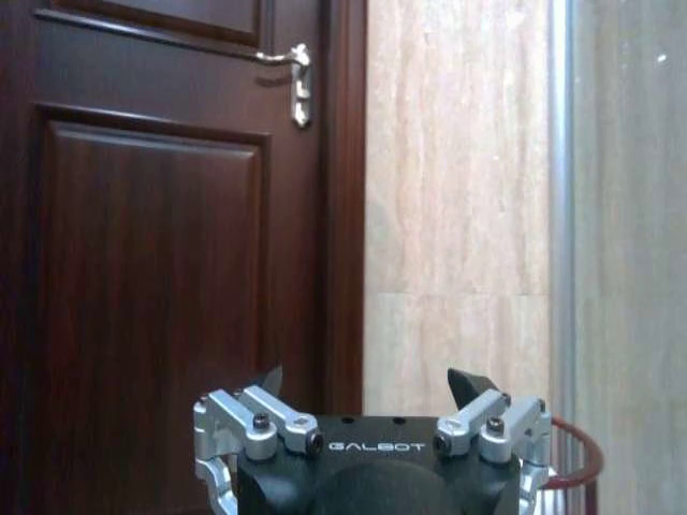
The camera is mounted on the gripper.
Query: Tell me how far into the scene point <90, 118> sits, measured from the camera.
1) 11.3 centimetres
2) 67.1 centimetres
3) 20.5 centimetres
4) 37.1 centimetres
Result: 2) 67.1 centimetres
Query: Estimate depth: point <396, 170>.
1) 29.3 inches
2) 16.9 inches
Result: 1) 29.3 inches
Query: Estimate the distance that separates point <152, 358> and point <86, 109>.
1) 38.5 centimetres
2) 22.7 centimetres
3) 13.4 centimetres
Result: 1) 38.5 centimetres
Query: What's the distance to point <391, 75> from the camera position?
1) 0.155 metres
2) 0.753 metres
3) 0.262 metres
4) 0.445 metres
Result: 2) 0.753 metres
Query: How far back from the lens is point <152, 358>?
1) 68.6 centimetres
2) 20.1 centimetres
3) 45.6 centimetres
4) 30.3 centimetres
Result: 1) 68.6 centimetres
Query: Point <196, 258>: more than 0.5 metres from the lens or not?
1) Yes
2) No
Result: 1) Yes
